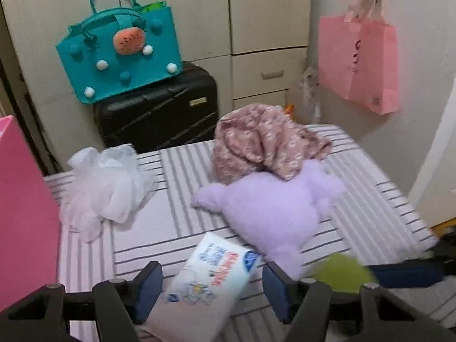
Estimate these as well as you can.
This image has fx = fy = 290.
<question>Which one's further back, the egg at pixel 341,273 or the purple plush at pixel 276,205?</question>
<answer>The purple plush is the more distant one.</answer>
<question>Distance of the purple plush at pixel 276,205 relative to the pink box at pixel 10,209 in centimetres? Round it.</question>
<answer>Best guess: 18 centimeters.</answer>
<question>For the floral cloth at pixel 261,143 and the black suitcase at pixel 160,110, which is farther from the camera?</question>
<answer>The black suitcase is farther.</answer>
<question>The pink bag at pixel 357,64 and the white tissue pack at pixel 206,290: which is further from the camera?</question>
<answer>The pink bag is further away.</answer>
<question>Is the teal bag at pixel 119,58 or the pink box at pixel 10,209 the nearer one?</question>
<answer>The pink box, by the look of it.</answer>
